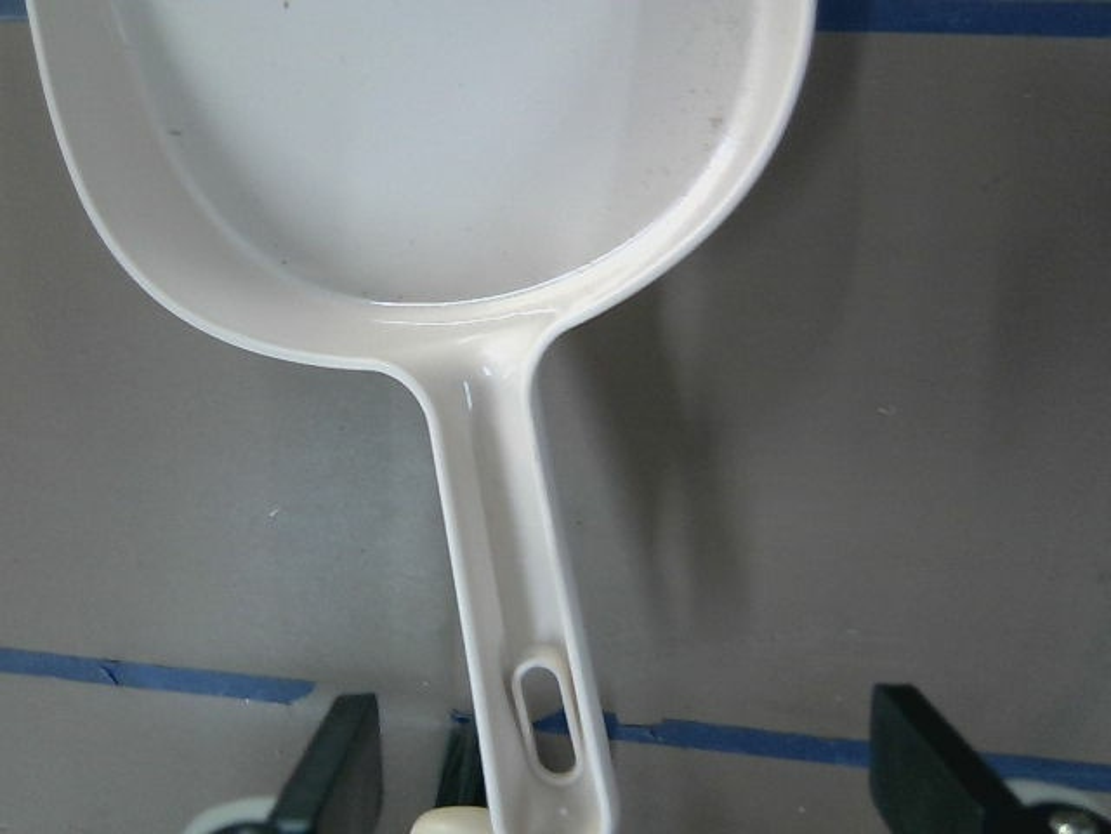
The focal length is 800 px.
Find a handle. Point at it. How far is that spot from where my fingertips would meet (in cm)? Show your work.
Where the fingertips would meet: pixel (620, 713), depth ≈ 16.0 cm
Handle: pixel (514, 589), depth ≈ 21.2 cm
Forward = object depth - fingertip depth = 21.2 - 16.0 = 5.2 cm
Right of the fingertips ≈ -2.4 cm
Down from the fingertips ≈ -1.3 cm
Straight-line distance = √(forward² + right² + down²) = √(5.2² + (-2.4)² + (-1.3)²) = 5.9 cm
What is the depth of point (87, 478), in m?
0.292
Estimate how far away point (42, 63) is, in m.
0.225
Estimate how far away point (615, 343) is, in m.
0.259
